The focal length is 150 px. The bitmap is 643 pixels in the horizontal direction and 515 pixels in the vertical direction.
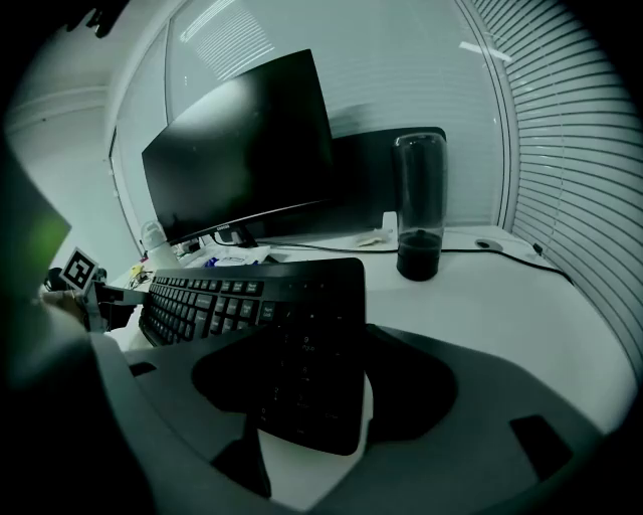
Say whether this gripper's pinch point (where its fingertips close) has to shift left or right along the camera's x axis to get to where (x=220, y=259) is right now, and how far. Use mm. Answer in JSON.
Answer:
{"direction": "left", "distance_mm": 261}

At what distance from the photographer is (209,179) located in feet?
1.00

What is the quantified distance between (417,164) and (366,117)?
0.990 ft

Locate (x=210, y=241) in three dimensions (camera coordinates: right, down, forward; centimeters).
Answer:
(-60.1, -6.1, 70.6)

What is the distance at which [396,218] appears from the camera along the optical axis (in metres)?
0.36

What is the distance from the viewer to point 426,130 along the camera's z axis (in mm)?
244

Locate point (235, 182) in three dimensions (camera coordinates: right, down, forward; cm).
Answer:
(-20.2, -16.4, 30.5)

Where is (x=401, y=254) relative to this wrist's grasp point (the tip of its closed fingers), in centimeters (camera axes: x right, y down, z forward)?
(13.1, -5.0, 11.6)

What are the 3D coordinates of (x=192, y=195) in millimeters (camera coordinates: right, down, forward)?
(-354, -157, 323)

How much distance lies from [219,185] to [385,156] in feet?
1.31

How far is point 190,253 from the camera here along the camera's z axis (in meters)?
0.53

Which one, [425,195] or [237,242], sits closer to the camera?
[425,195]

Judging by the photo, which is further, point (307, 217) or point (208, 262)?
point (307, 217)

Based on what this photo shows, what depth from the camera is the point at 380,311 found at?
187 mm

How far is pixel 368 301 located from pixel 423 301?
0.255ft

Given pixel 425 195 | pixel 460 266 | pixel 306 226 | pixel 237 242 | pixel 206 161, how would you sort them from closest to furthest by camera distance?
1. pixel 425 195
2. pixel 460 266
3. pixel 206 161
4. pixel 306 226
5. pixel 237 242

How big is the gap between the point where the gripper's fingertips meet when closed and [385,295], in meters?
0.14

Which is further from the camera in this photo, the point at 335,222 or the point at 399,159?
the point at 335,222

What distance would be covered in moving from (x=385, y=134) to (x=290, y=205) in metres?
0.27

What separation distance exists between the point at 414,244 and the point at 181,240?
2.025 ft

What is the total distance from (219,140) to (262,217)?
0.22 metres

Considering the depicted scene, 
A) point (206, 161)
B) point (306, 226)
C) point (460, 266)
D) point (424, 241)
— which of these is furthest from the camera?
point (306, 226)

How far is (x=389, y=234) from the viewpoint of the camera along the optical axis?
35.9 centimetres

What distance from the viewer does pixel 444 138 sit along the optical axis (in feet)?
0.79

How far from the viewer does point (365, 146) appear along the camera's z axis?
0.30m

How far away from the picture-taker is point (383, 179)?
0.33 m
